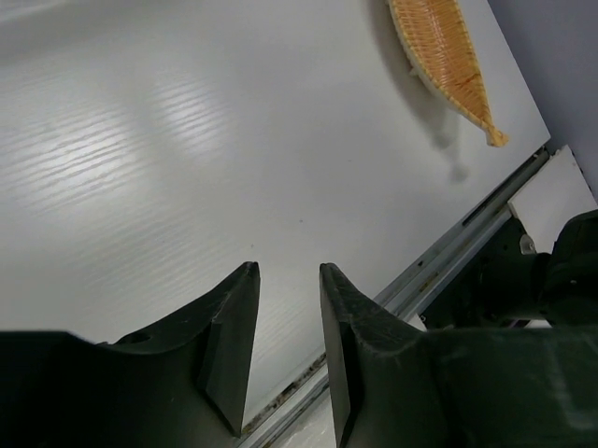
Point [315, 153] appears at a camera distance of 31 centimetres.
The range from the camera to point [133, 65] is 24 centimetres.
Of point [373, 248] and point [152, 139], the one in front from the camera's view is point [152, 139].
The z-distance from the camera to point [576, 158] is 53 centimetres.
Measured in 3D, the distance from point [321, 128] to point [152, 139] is 14 centimetres.
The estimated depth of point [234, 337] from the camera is 10 centimetres.
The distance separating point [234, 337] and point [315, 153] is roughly 23 centimetres.
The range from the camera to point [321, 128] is 31 centimetres.
